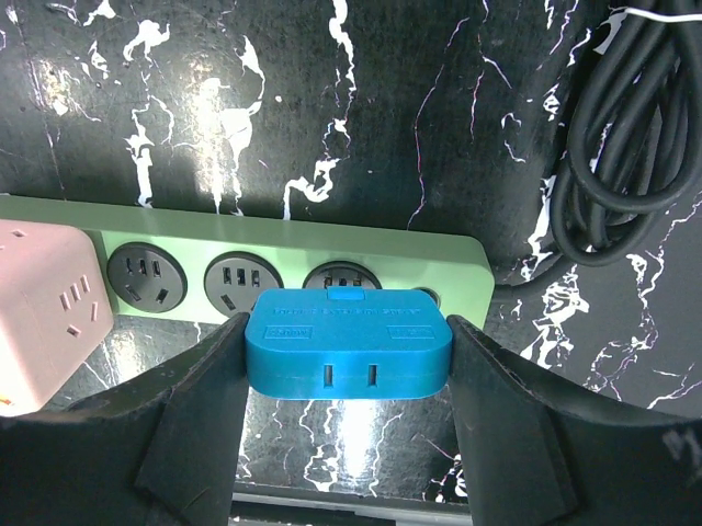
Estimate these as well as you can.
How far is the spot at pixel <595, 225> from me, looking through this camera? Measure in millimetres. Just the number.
177
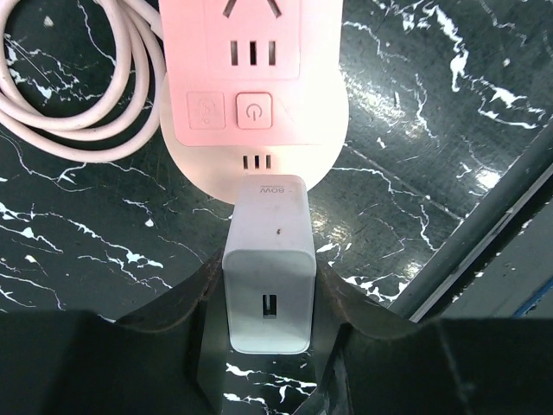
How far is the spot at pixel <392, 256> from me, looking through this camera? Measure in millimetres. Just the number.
254
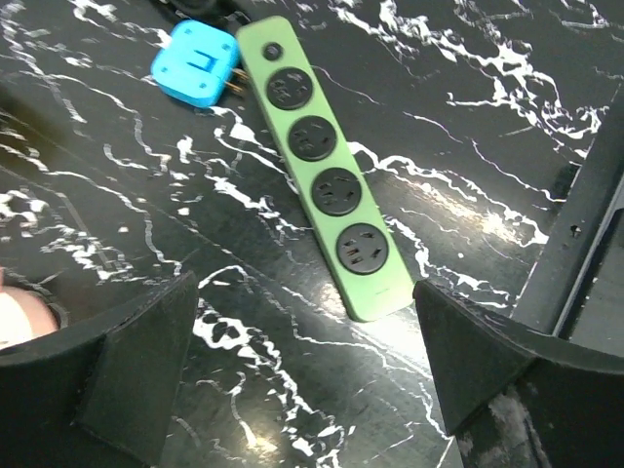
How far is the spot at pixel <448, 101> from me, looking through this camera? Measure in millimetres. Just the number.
321
